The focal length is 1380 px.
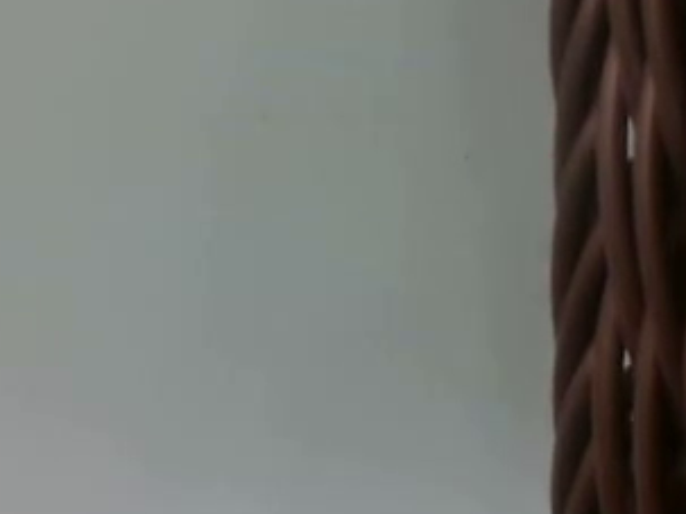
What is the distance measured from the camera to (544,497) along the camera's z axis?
0.391 metres

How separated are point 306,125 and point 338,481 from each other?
0.093m

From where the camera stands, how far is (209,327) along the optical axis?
34.5cm

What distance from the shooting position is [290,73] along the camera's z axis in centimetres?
35.5

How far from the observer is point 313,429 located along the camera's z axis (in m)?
0.358

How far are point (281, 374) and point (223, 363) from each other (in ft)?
0.055

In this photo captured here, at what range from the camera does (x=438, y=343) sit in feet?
1.230

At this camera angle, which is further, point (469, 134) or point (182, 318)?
point (469, 134)

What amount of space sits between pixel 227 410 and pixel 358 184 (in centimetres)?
6.9

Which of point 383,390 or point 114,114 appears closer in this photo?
point 114,114

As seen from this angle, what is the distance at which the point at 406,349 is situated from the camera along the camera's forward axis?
371 mm

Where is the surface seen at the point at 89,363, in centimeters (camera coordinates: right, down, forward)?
(-6.1, 2.5, 33.0)

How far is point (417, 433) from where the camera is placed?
0.372 metres

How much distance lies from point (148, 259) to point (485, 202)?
9.9cm

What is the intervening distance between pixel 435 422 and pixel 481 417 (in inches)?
0.57

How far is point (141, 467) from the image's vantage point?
0.336 metres

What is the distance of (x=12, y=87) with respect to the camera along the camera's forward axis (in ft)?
1.058

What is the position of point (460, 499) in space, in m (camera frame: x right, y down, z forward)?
(0.032, 0.066, 0.378)

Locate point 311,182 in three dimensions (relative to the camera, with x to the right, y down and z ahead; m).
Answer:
(-0.008, -0.019, 0.358)

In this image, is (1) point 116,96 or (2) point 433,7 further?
(2) point 433,7

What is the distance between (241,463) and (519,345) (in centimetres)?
8.8
